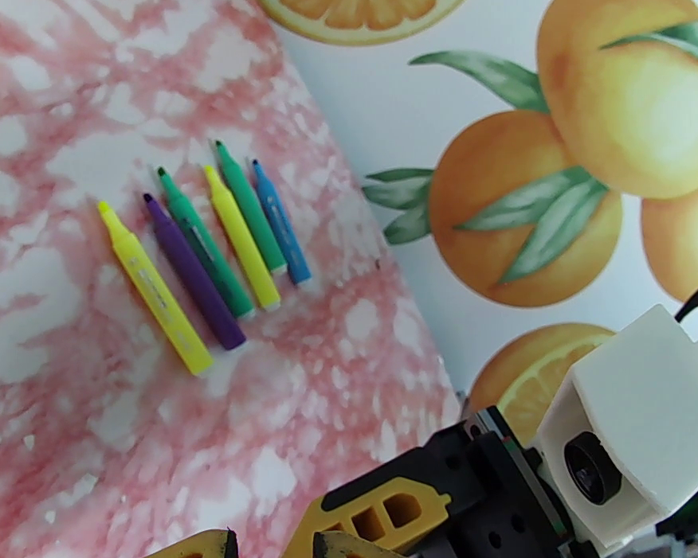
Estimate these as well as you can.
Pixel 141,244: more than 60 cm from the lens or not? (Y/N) N
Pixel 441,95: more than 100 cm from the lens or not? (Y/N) N
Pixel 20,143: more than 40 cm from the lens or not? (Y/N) N
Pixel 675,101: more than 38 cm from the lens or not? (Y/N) Y
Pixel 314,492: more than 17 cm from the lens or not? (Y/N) Y
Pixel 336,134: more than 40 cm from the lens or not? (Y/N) Y
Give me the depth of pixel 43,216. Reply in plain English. Close to 25.7 cm.
